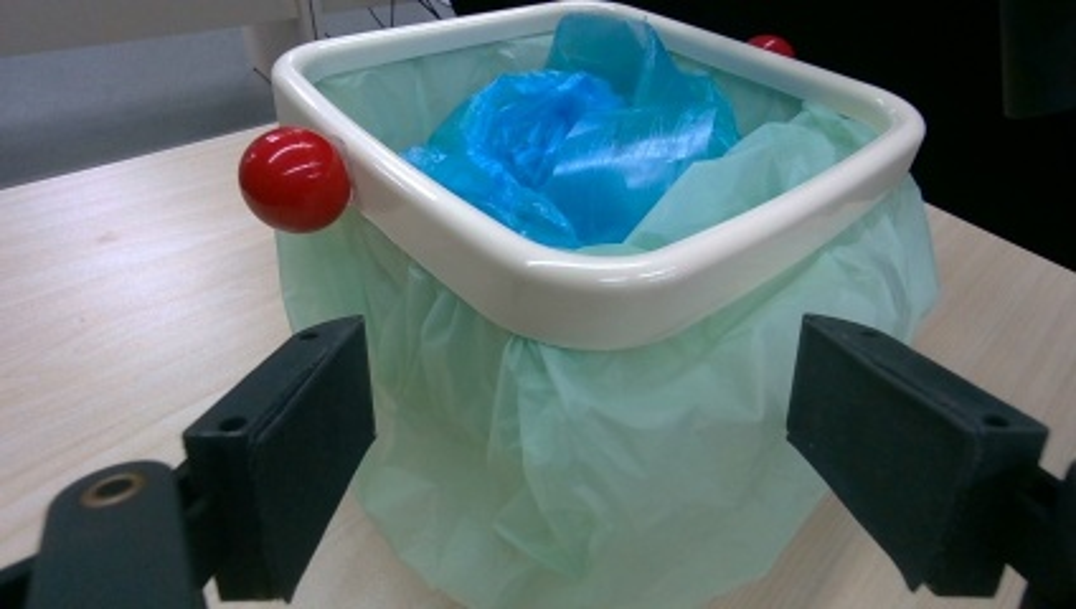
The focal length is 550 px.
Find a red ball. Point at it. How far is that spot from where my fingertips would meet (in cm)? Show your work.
Where the fingertips would meet: pixel (584, 341), depth ≈ 11.4 cm
Red ball: pixel (293, 171), depth ≈ 13.6 cm
Forward = object depth - fingertip depth = 13.6 - 11.4 = 2.2 cm
Right of the fingertips ≈ -7.0 cm
Down from the fingertips ≈ -4.0 cm
Total distance = √(forward² + right² + down²) = √(2.2² + (-7.0)² + (-4.0)²) = 8.4 cm
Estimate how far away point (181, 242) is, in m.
0.32
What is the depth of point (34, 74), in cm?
177.3
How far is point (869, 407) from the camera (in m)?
0.08
